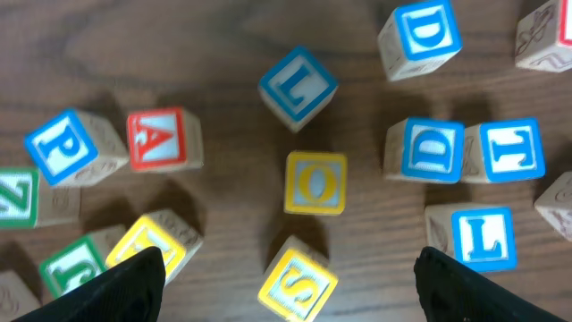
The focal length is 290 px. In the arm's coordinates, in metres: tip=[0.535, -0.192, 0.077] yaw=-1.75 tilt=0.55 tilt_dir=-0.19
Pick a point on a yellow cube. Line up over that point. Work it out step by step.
Yellow cube: pixel (316, 170)
Where the gripper would land: (284, 230)
Offset right in the picture ≈ 0.015 m
Offset up in the picture ≈ 0.034 m
Picture right, in the arm's axes = (cos(yaw), sin(yaw)) = (cos(-1.75), sin(-1.75)) = (-0.178, -0.984)
Picture up, in the arm's axes = (-sin(yaw), cos(yaw)) = (0.984, -0.178)
Move = offset right · picture right + offset up · picture up = 0.015 · (-0.178, -0.984) + 0.034 · (0.984, -0.178) = (0.031, -0.021) m
Goal = tip + move = (0.535, -0.192) + (0.031, -0.021) = (0.566, -0.213) m
Distance to move = √(0.031² + (-0.021)²) = 0.037 m
Lined up before the move (within 0.02 m)? 0.037 ≥ 0.02, so no
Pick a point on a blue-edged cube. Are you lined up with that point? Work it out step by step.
Blue-edged cube: pixel (298, 85)
Where the gripper would land: (284, 230)
Offset right in the picture ≈ 0.006 m
Offset up in the picture ≈ 0.077 m
Picture right, in the arm's axes = (cos(yaw), sin(yaw)) = (cos(-1.75), sin(-1.75)) = (-0.178, -0.984)
Picture up, in the arm's axes = (-sin(yaw), cos(yaw)) = (0.984, -0.178)
Move = offset right · picture right + offset up · picture up = 0.006 · (-0.178, -0.984) + 0.077 · (0.984, -0.178) = (0.075, -0.020) m
Goal = tip + move = (0.535, -0.192) + (0.075, -0.020) = (0.610, -0.212) m
Distance to move = √(0.075² + (-0.020)²) = 0.078 m
Lined up (within 0.02 m)? 0.078 ≥ 0.02, so no
